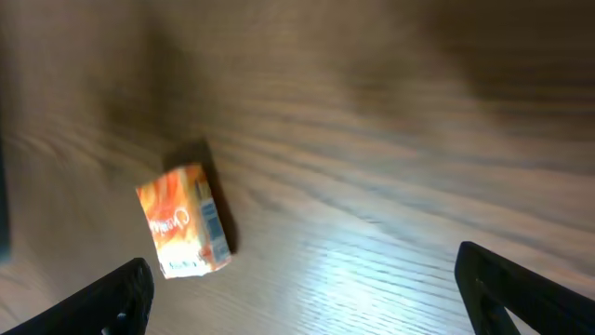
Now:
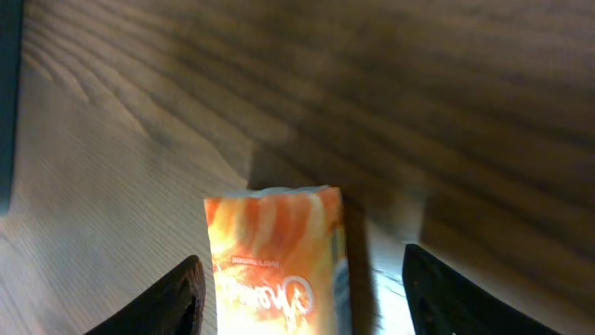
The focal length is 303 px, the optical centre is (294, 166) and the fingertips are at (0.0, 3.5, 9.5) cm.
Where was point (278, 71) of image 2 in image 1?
[163, 114]
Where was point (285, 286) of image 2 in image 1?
[176, 214]
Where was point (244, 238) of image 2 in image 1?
[155, 199]
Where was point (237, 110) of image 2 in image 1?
[149, 140]
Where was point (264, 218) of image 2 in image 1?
[162, 186]
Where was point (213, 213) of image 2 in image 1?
[140, 193]
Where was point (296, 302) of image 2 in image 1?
[182, 220]
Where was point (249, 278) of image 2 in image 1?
[161, 217]
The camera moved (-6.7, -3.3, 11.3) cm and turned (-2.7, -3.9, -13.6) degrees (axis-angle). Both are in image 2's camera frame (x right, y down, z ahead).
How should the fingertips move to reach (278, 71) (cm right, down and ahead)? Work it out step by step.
In image 1: (163, 114)
Lens distortion: small
Without the rotation = (163, 114) rotated by (2.7, 3.9, 13.6) degrees = (202, 74)
Parallax in x = 202 − 278 = -76 px
Pixels from centre = 202 − 294 = -92 px
Depth = (focal length × move right − pixels from centre × move ahead) ÷ parallax = (303 × (-6.7) − (-92) × 11.3) ÷ (-76) = (-2030.1 − (-1039.6)) ÷ (-76) = -990.5 ÷ (-76) = 13.0 cm
Right of the camera = (x − centre x) × depth ÷ focal length = (278 − 294) × 13.0 ÷ 303 = -0.7 cm
Down from the camera = (y − centre y) × depth ÷ focal length = (71 − 166) × 13.0 ÷ 303 = -4.1 cm
Offset = (right, down, depth) − fingertips = (-0.7, -4.1, 13.0) − (0.0, 3.5, 9.5) = (-0.7, -7.6, 3.5) cm
Would the fingertips close on that exact spot? no
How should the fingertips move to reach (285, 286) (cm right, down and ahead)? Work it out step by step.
In image 1: (176, 214)
Lens distortion: small
Without the rotation = (176, 214) rotated by (2.7, 3.9, 13.6) degrees = (193, 173)
Parallax in y = 173 − 286 = -113 px
Pixels from centre = 173 − 166 = 7 px
Depth = (focal length × move down − pixels from centre × move ahead) ÷ parallax = (303 × (-3.3) − 7 × 11.3) ÷ (-113) = (-999.9 − 79.1) ÷ (-113) = -1079 ÷ (-113) = 9.5 cm
Right of the camera = (x − centre x) × depth ÷ focal length = (285 − 294) × 9.5 ÷ 303 = -0.3 cm
Down from the camera = (y − centre y) × depth ÷ focal length = (286 − 166) × 9.5 ÷ 303 = 3.8 cm
Offset = (right, down, depth) − fingertips = (-0.3, 3.8, 9.5) − (0.0, 3.5, 9.5) = (-0.3, 0.3, 0.0) cm
Would the fingertips close on that exact spot? yes
